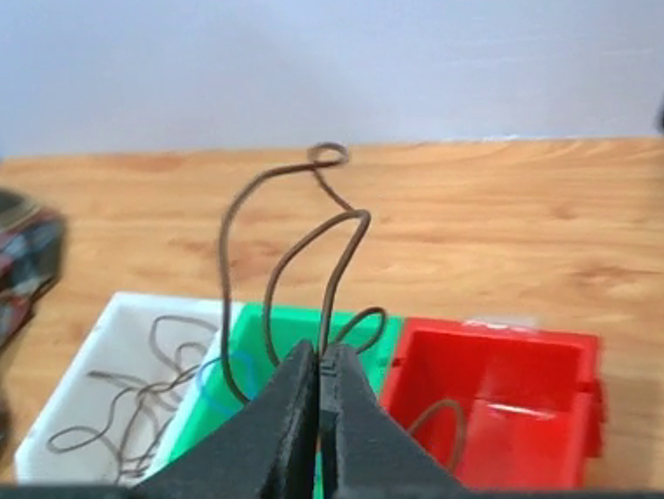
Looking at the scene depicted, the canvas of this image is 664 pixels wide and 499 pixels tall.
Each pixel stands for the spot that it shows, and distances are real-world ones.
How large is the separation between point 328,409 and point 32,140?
35.28 inches

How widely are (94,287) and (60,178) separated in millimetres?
214

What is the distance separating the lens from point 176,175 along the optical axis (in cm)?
80.4

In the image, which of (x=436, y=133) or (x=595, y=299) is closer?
(x=595, y=299)

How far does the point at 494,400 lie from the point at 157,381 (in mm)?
273

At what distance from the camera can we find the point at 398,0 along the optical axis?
598mm

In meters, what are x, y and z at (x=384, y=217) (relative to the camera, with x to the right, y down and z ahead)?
(0.046, -0.028, 0.654)

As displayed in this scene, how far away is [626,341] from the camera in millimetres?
495

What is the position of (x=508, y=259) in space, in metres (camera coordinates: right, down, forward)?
(0.137, 0.008, 0.577)

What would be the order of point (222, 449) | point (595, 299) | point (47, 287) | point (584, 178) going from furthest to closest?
point (47, 287) → point (584, 178) → point (595, 299) → point (222, 449)

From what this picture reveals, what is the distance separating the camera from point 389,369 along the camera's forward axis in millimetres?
450

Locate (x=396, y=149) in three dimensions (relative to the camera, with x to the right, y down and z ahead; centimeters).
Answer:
(6.2, -9.5, 71.0)

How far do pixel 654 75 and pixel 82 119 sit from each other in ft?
1.953

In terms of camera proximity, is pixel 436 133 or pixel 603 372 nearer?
pixel 603 372

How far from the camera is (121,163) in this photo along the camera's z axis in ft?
2.817

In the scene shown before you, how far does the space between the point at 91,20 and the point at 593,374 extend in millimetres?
571

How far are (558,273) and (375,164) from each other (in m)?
0.221

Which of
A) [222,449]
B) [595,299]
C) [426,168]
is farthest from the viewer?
[426,168]

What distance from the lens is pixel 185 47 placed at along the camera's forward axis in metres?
0.715

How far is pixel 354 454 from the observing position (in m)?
0.088

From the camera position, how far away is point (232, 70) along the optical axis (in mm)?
715

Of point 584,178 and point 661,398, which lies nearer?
point 661,398

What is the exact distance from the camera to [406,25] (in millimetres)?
612
